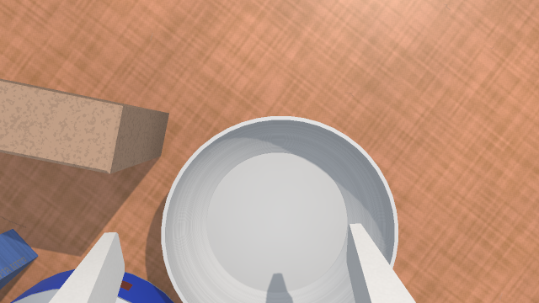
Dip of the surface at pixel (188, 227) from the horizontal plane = 54 deg
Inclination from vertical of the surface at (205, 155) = 21 deg
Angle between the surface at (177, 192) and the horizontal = 72 deg
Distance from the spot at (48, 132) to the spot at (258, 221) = 3.8 inches
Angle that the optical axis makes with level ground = 86 deg
